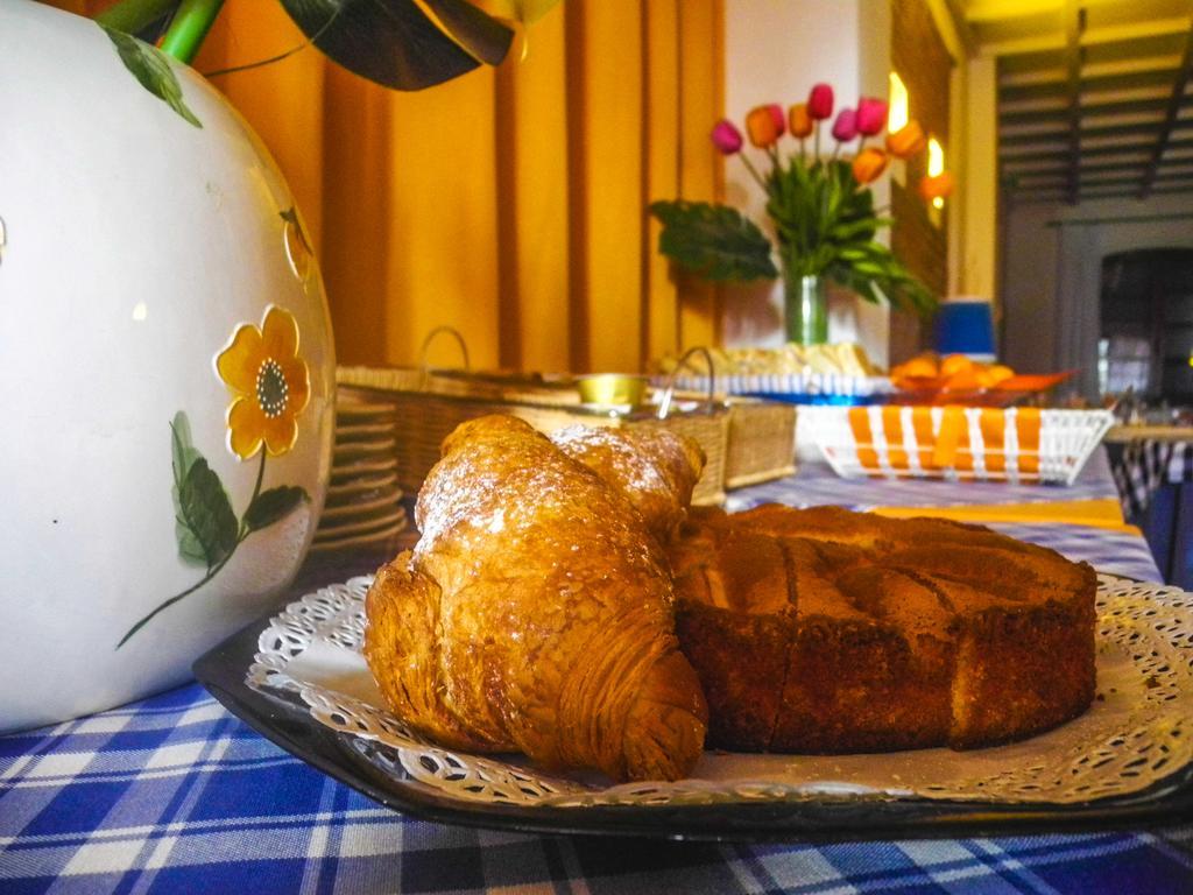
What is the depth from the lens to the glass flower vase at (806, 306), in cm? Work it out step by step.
Edges: (806, 275), (808, 346)
Physical span across the line of sight ≈ 19.0 cm
Span in pixels = √((808 − 806)² + (346 − 275)²) = 71 px
Focal length ≈ 850 px
Distance = focal length × physical span / span in pixels = 850 × 19.0 / 71 = 227.5 cm
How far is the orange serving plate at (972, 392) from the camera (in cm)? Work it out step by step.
Edges: (895, 389), (1063, 383)
Physical span across the line of sight ≈ 30.1 cm
Span in pixels = √((1063 − 895)² + (389 − 383)²) = 168 px
Distance = focal length × physical span / span in pixels = 850 × 30.1 / 168 = 152.3 cm
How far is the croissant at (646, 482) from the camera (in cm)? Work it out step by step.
Edges: (562, 429), (677, 535)
Physical span across the line of sight ≈ 8.3 cm
Span in pixels = √((677 − 562)² + (535 − 429)²) = 156 px
Distance = focal length × physical span / span in pixels = 850 × 8.3 / 156 = 45.2 cm
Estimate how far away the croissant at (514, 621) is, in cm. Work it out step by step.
Edges: (530, 424), (530, 759)
Physical span across the line of sight ≈ 12.2 cm
Span in pixels = 759 − 424 = 335 px
Distance = focal length × physical span / span in pixels = 850 × 12.2 / 335 = 31.0 cm
